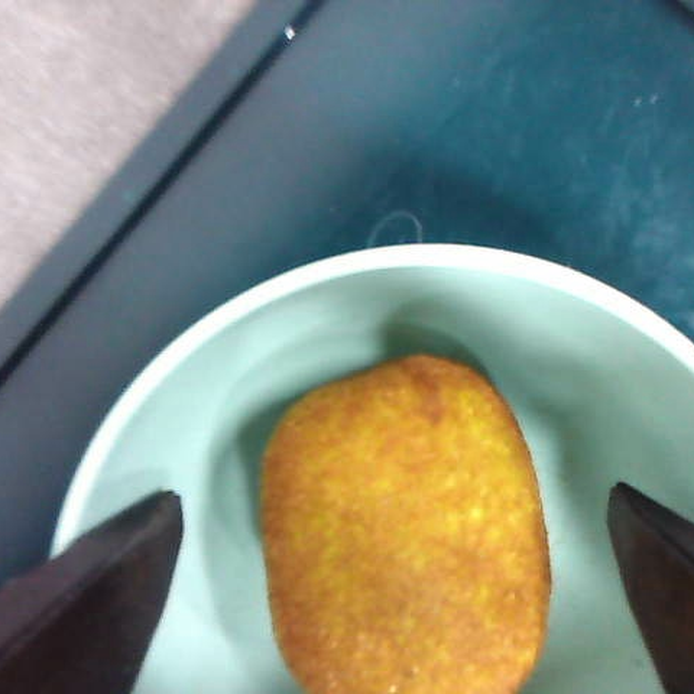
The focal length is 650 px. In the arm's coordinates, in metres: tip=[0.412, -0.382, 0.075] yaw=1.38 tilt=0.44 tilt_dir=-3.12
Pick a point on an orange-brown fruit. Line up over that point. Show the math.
Orange-brown fruit: at (408, 527)
Spot straight below the gripper: (403, 505)
Offset right in the image ≈ 0.002 m
Offset up in the image ≈ -0.003 m
Image right, in the arm's axes = (cos(yaw), sin(yaw)) = (cos(1.38), sin(1.38)) = (0.190, 0.982)
Image up, in the arm's axes = (-sin(yaw), cos(yaw)) = (-0.982, 0.190)
Move = offset right × image right + offset up × image up = 0.002 × (0.190, 0.982) + (-0.003) × (-0.982, 0.190) = (0.003, 0.001) m
New position = tip + move = (0.412, -0.382) + (0.003, 0.001) = (0.415, -0.381) m
Length of the move = √(0.003² + 0.001²) = 0.003 m
Lined up before moving (within 0.02 m)? 0.003 < 0.02, so yes
